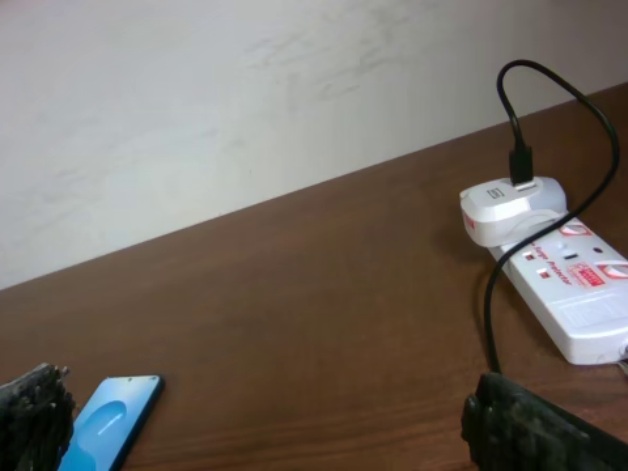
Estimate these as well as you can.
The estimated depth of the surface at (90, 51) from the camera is 0.523 m.
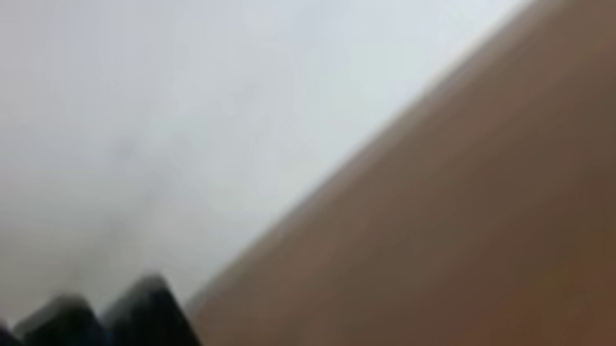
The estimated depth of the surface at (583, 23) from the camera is 0.513 m.
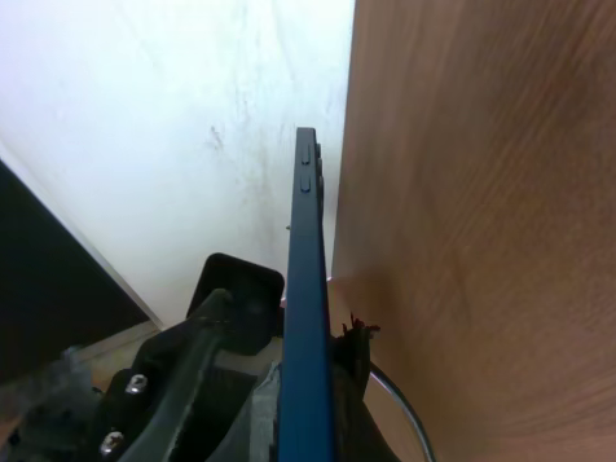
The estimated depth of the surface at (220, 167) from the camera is 0.544 m.
